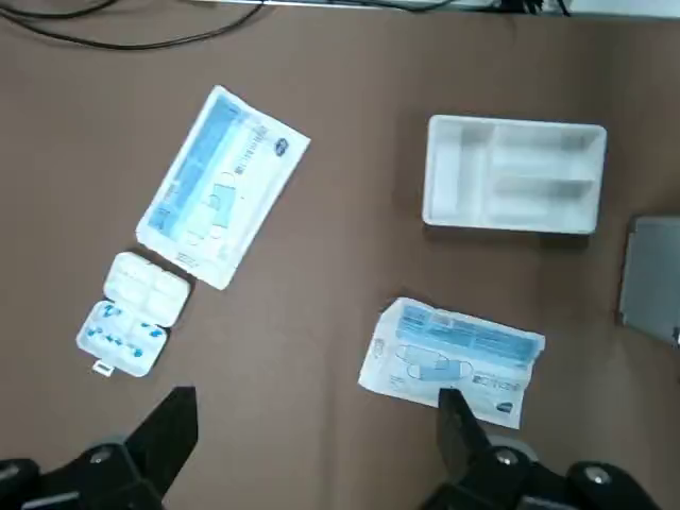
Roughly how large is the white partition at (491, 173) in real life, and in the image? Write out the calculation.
Real size ≈ 24.0 cm
Edge pixels: (423, 169), (602, 181)
Size in the image = √((602 − 423)² + (181 − 169)²) = 179 px
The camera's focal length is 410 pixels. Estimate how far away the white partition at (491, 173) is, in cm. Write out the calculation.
Depth = focal length × real size ÷ size in the image = 410 × 24.0 ÷ 179 = 55.0 cm
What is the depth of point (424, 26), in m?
0.56
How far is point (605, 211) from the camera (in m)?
0.58
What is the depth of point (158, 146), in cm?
57.2
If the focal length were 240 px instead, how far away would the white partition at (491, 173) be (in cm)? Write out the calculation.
Depth = focal length × real size ÷ size in the image = 240 × 24.0 ÷ 179 = 32.2 cm
